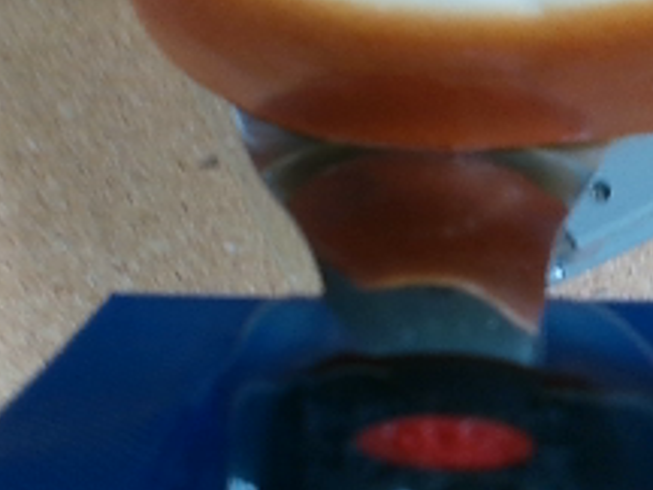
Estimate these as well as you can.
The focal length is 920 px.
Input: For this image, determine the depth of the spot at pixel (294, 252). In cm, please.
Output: ~31.1 centimetres
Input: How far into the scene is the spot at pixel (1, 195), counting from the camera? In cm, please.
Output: ~31.7 centimetres
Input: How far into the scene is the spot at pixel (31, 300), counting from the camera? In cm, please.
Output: ~30.7 centimetres
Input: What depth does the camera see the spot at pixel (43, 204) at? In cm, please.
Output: ~31.6 centimetres
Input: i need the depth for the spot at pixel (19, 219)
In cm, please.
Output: ~31.4 centimetres
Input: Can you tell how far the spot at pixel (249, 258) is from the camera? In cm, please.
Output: ~31.0 centimetres
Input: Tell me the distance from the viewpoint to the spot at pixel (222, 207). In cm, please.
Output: ~31.5 centimetres
